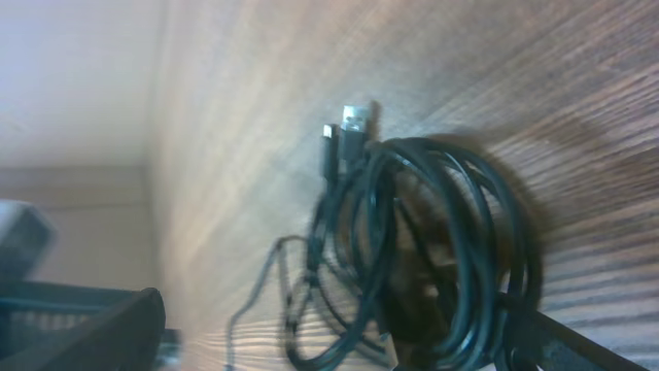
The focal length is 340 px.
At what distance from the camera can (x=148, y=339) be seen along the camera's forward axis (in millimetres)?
87

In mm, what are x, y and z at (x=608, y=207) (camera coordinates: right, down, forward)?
(85, 7, 100)

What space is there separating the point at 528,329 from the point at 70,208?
1.03 meters

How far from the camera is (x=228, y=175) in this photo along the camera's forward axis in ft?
1.22

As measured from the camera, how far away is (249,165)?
32.0 cm

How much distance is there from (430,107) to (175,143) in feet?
1.73

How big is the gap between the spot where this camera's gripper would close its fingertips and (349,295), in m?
0.12

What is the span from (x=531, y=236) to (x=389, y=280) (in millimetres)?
74

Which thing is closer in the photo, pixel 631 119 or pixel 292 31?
pixel 631 119

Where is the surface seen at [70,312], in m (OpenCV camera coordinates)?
(-0.116, 0.058, 0.150)

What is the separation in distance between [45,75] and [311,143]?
637 millimetres

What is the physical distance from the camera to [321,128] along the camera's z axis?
218 millimetres

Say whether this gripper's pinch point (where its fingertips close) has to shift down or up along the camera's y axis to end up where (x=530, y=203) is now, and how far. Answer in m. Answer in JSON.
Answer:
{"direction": "up", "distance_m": 0.028}

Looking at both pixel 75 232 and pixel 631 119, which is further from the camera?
pixel 75 232

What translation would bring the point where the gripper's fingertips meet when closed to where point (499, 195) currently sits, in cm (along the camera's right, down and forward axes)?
(6.5, -3.1, 2.9)

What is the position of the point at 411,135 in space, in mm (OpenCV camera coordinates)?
(40, -23, 159)

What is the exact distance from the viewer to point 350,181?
7.50 inches

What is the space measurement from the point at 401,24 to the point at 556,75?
0.251 ft

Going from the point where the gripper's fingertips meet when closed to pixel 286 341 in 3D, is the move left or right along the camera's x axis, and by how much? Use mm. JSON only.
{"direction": "left", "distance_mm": 33}

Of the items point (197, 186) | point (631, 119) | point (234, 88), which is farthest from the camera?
point (197, 186)

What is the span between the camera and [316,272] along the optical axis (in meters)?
0.23

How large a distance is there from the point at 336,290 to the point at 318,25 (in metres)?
0.17

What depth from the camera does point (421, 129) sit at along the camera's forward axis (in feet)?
0.51

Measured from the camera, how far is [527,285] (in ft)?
0.40

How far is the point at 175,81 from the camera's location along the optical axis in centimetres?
54.3

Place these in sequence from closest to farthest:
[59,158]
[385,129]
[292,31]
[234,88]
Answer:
[385,129], [292,31], [234,88], [59,158]

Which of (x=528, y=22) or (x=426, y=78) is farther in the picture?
(x=426, y=78)
